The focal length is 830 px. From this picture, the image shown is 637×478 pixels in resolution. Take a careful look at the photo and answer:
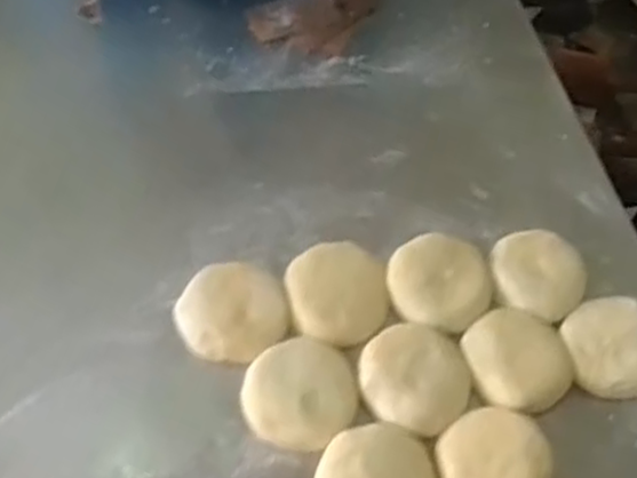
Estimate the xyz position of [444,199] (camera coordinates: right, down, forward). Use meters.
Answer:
(0.076, -0.024, 0.502)

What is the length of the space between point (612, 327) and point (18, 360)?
0.322m

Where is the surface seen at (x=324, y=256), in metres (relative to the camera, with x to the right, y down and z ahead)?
(0.003, 0.010, 0.458)

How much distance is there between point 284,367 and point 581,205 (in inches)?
8.42

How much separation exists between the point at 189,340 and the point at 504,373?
166 mm

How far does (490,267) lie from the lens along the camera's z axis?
461 mm

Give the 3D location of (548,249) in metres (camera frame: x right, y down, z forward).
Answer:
(0.130, 0.006, 0.469)

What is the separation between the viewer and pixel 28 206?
1.613 ft

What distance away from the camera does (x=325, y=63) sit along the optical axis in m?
0.547

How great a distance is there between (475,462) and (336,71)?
26.8 cm

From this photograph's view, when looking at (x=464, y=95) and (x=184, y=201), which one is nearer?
(x=184, y=201)

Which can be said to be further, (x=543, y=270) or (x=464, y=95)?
(x=464, y=95)

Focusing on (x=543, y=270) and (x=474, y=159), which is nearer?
(x=543, y=270)

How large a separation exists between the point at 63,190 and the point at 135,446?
0.541 feet

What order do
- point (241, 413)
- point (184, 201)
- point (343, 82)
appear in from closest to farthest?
point (241, 413) < point (184, 201) < point (343, 82)

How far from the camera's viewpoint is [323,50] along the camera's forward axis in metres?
0.552

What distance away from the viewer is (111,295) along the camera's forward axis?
46.5 cm

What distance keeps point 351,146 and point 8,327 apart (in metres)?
0.227

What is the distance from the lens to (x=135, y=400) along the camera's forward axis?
1.423 ft

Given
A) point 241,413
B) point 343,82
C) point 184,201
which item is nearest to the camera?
point 241,413

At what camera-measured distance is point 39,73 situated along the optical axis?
21.27 inches

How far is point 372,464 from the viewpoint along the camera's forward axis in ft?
1.317

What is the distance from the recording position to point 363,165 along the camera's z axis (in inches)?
20.24
